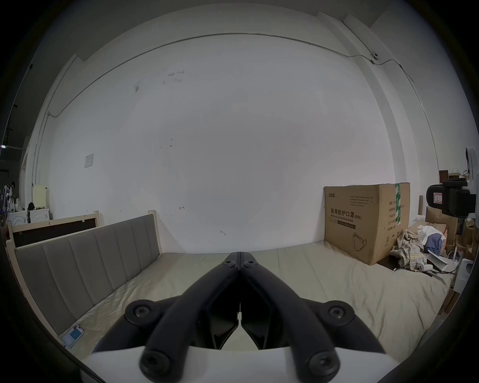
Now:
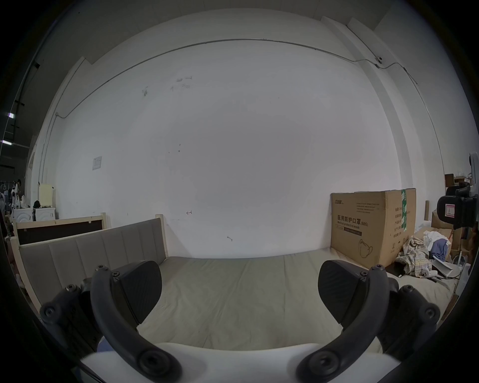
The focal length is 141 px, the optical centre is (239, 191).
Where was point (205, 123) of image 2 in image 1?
[197, 117]
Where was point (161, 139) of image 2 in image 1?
[153, 134]
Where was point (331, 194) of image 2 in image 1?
[325, 188]
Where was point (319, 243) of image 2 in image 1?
[313, 236]
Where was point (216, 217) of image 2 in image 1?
[209, 211]
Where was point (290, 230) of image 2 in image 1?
[283, 223]
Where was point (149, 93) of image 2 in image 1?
[141, 88]
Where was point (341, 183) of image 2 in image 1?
[334, 177]
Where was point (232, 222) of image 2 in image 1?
[225, 216]
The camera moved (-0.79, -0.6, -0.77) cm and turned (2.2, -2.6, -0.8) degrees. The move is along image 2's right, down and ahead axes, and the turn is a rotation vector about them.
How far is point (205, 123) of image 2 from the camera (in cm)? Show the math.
Same point in image 1: (197, 117)
Lens distortion: too large to triangulate
Estimated depth: about 116.7 cm
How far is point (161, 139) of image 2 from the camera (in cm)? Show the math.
Same point in image 1: (153, 134)
Lens distortion: too large to triangulate
Estimated depth: about 117.7 cm
